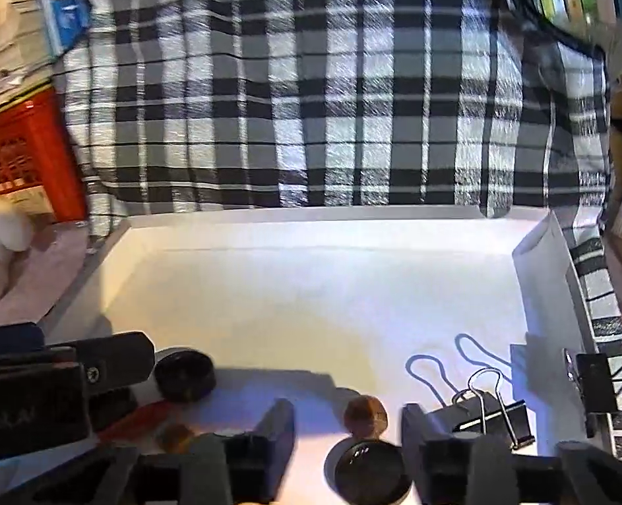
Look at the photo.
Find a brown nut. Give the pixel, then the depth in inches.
[363, 416], 8.5 inches
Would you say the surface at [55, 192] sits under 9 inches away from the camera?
No.
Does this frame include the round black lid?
Yes.
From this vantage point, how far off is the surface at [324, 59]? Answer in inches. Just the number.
12.0
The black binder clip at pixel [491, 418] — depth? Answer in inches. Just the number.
7.7
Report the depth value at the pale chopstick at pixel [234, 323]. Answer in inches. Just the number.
Not in this picture.
